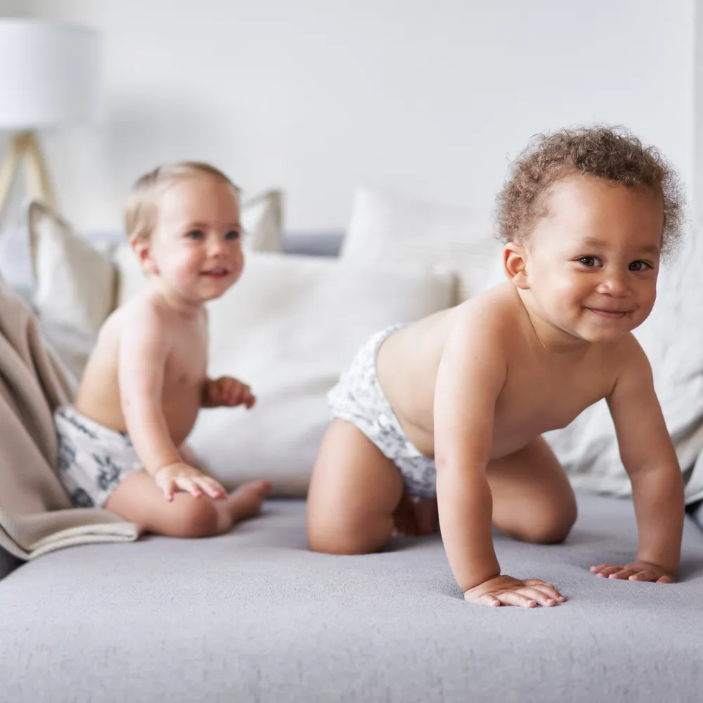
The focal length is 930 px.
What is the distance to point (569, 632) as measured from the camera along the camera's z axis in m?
0.86

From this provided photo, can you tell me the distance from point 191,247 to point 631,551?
807 mm

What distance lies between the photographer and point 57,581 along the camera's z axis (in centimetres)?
108

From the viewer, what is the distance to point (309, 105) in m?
2.80

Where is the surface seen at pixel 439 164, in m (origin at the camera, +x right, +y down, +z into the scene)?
(0.26, -0.55, 2.73)

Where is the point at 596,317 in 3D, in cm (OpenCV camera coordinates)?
(27, -4, 101)

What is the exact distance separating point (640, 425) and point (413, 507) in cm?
42

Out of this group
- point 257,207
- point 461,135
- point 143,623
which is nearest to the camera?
point 143,623

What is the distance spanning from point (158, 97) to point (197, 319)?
1.52 metres

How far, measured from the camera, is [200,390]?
1591 mm

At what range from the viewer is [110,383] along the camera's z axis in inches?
59.0

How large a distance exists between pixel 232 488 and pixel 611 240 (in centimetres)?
88

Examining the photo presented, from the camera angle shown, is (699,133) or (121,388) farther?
(699,133)

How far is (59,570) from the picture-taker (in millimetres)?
1128

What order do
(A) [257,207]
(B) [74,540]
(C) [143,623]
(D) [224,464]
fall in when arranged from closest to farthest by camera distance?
(C) [143,623], (B) [74,540], (D) [224,464], (A) [257,207]

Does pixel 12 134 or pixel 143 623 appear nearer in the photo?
pixel 143 623

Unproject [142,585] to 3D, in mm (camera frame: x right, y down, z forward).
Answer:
(-234, 262, 1042)

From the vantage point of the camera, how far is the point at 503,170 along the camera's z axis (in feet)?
8.80

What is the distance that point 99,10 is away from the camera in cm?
291

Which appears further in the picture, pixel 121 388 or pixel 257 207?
pixel 257 207

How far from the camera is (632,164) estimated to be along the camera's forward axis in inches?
39.9

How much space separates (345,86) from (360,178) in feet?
0.90

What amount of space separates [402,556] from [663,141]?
1.78 meters
